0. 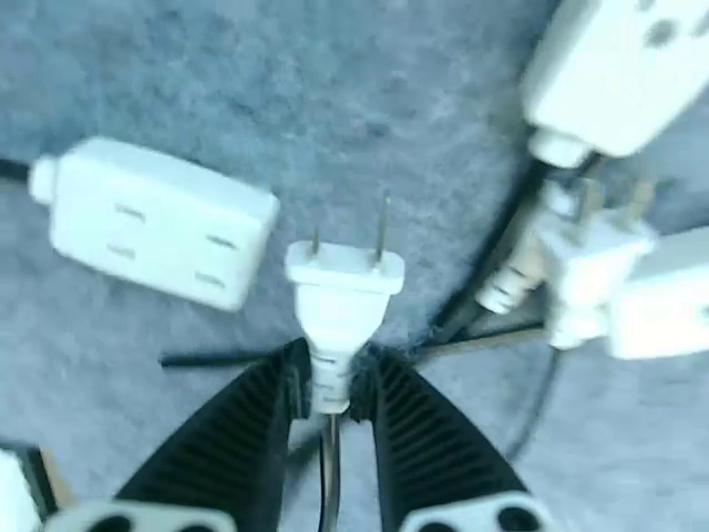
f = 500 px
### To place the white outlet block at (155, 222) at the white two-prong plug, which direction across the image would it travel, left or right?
Right

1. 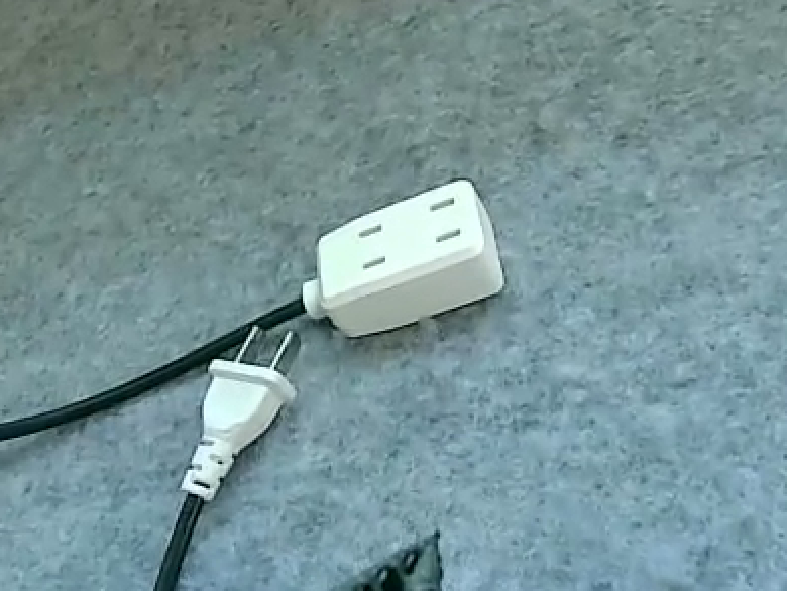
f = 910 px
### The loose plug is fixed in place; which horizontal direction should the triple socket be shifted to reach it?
Left

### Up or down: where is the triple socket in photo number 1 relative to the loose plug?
Up

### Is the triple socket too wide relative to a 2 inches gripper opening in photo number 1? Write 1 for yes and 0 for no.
0

